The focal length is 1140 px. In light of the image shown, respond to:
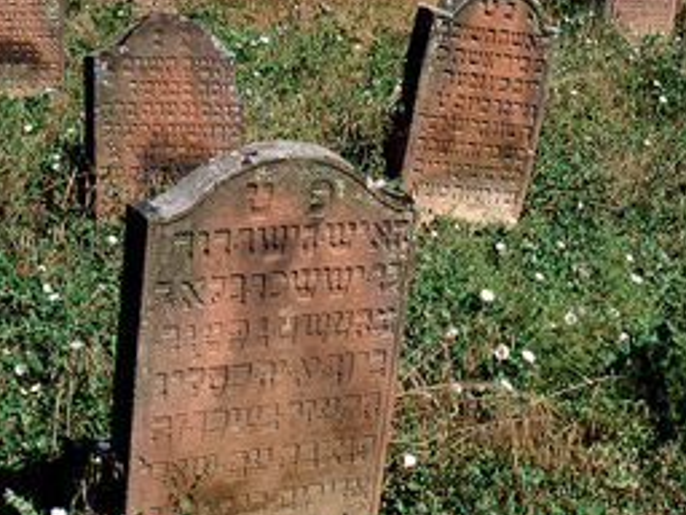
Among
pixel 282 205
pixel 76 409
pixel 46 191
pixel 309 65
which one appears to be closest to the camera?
pixel 282 205

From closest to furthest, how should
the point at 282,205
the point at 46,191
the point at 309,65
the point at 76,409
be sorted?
the point at 282,205 < the point at 76,409 < the point at 46,191 < the point at 309,65

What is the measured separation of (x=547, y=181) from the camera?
23.7 ft

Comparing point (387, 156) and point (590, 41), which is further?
point (590, 41)

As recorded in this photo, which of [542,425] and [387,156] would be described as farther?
[387,156]

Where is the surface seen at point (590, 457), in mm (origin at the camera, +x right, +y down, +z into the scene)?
(915, 736, 4206)

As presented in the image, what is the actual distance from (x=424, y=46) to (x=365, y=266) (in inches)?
125

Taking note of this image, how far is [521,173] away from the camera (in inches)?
272

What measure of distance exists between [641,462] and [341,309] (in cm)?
147

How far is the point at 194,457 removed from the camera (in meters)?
3.57

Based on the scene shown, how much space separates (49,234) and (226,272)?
2.93 metres

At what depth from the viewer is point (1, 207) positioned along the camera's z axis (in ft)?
20.5

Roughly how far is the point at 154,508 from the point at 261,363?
564 millimetres

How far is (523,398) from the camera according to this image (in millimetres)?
4509

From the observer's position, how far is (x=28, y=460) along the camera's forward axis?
3981 millimetres

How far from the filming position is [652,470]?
166 inches

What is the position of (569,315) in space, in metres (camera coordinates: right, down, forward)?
(1.02, 0.26, 5.14)

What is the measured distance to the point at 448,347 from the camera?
4.81 metres

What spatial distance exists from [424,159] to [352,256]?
3326mm

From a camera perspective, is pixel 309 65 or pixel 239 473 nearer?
pixel 239 473

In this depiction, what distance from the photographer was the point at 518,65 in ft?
21.9

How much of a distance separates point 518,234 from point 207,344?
11.2ft

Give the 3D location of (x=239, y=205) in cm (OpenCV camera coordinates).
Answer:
(-30, -15, 333)
